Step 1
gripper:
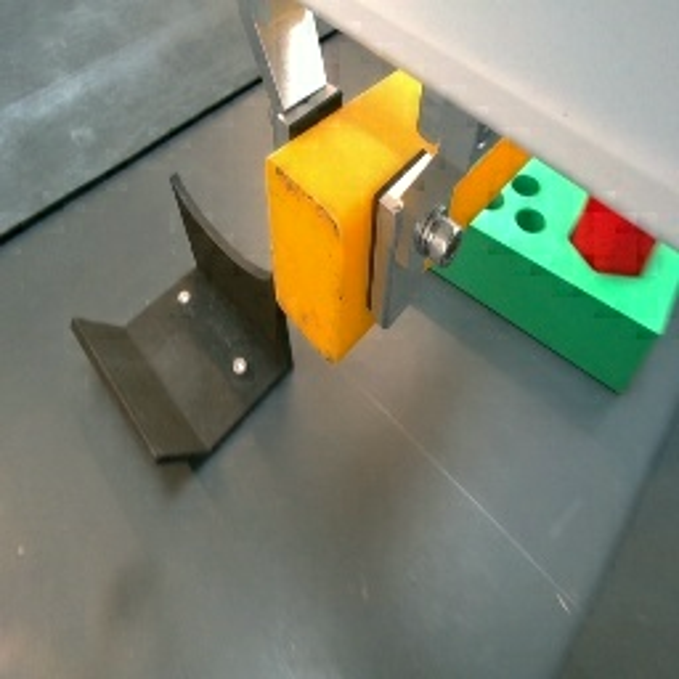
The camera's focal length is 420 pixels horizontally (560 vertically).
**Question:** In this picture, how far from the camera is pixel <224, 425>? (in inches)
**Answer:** 11.1 inches

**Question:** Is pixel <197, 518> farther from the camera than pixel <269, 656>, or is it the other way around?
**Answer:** pixel <197, 518>

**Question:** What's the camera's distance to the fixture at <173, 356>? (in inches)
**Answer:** 12.3 inches

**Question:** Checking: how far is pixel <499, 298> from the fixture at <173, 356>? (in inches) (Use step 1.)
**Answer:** 9.8 inches

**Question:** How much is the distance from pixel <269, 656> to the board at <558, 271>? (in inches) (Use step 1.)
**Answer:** 9.8 inches

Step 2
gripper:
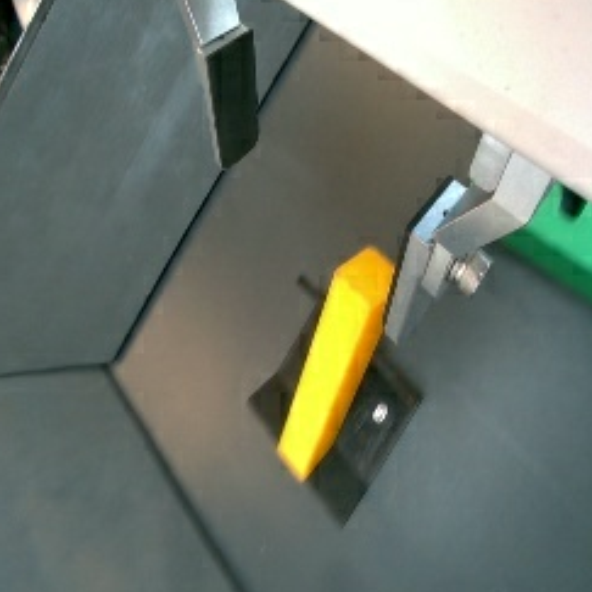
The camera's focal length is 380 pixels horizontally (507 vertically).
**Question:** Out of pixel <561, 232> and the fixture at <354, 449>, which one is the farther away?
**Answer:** the fixture at <354, 449>

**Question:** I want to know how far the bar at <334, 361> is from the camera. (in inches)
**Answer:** 10.4 inches

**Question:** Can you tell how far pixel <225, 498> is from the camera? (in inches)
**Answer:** 15.6 inches

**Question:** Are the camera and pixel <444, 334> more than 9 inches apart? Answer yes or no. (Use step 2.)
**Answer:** yes

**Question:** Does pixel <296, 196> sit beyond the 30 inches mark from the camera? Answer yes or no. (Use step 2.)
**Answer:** no

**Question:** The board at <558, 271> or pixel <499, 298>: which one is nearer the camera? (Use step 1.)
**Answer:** the board at <558, 271>

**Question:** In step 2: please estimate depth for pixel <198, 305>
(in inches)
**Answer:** 17.2 inches

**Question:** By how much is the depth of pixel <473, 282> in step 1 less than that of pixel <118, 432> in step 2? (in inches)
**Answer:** 4.2 inches

